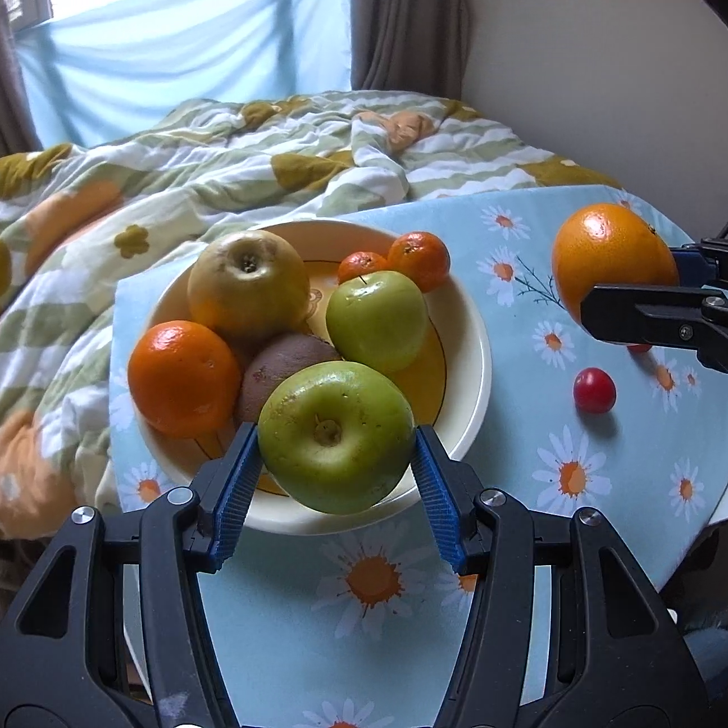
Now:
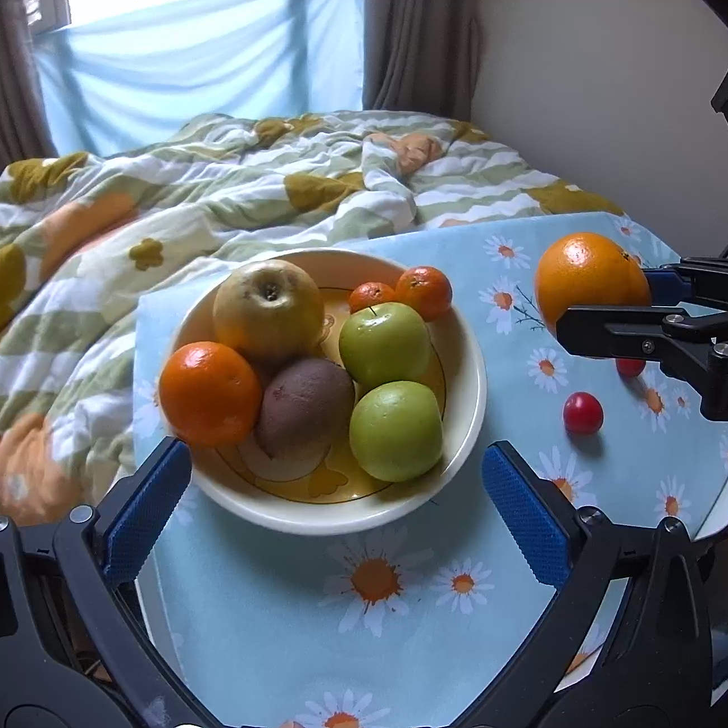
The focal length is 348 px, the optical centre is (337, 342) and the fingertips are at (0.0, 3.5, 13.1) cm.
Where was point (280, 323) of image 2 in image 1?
[260, 296]
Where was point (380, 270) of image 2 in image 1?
[370, 239]
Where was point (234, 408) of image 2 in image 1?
[209, 394]
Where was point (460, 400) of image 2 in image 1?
[462, 378]
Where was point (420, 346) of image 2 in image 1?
[416, 318]
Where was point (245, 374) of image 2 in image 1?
[220, 355]
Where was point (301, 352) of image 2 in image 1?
[285, 328]
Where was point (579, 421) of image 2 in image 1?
[590, 399]
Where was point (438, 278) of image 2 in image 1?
[434, 243]
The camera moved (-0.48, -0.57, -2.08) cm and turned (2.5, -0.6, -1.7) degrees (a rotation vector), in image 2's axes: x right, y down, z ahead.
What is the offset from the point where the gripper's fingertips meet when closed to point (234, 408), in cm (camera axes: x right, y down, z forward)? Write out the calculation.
Same point in image 1: (209, 394)
Lens distortion: too large to triangulate
Depth ≈ 16.6 cm
Right of the camera ≈ -5.2 cm
Down from the camera ≈ 3.3 cm
From the fingertips = (right, down, depth) - fingertips = (-5.2, 3.3, 16.6) - (0.0, 3.5, 13.1) = (-5.2, -0.2, 3.5) cm
Would closing now pinch that exact spot? no
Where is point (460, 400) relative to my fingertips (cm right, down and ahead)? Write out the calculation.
Same point in image 1: (462, 378)
Lens distortion: small
With the camera's turn undone = (462, 378) rotated by (-2.5, 0.6, 1.7) degrees = (465, 397)
Parallax in x = 465 - 460 = 5 px, too small to triangulate
Depth ≈ 19.9 cm
Right of the camera ≈ 7.4 cm
Down from the camera ≈ 3.5 cm
From the fingertips = (right, down, depth) - fingertips = (7.4, 3.5, 19.9) - (0.0, 3.5, 13.1) = (7.4, 0.0, 6.8) cm
Would closing now pinch that exact spot? no
